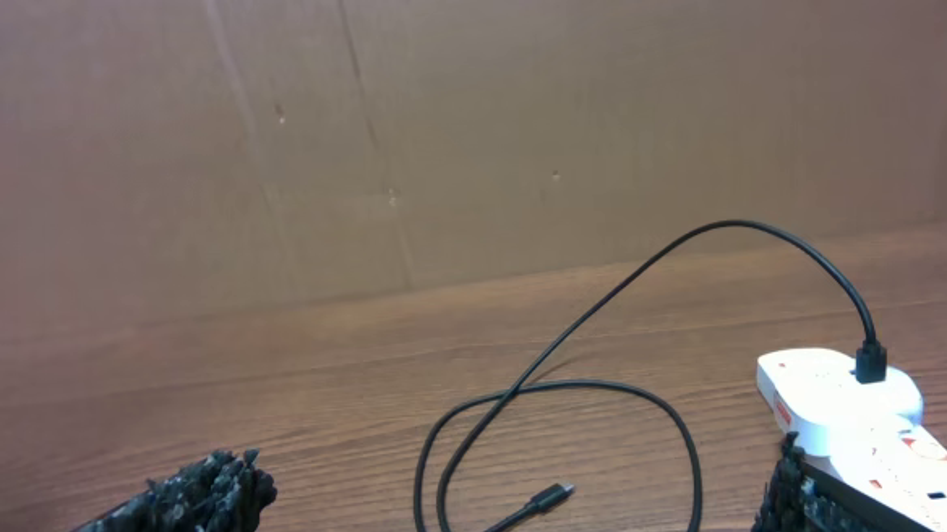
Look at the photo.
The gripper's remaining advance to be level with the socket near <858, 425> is 0.15 m.
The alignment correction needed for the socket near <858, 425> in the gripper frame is 0.18 m right and 0.11 m down.
